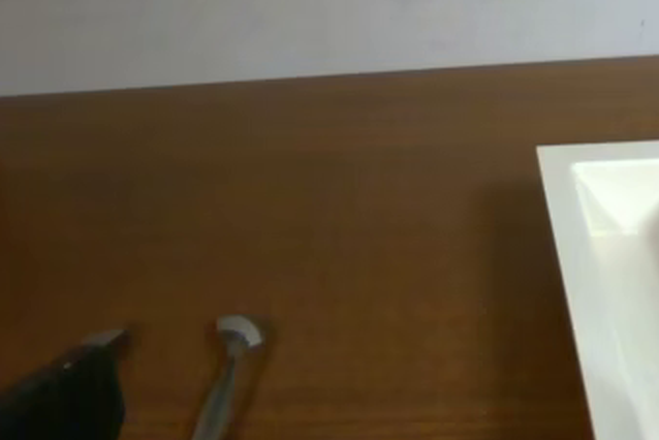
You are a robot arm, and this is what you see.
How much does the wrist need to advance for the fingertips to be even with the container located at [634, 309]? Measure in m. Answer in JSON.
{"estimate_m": 0.191}
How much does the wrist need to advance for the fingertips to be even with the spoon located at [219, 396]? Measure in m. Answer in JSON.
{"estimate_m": 0.148}
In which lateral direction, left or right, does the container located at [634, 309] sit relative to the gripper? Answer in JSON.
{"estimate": "right"}
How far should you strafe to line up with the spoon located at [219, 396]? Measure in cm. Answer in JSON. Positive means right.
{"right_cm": -9.7}
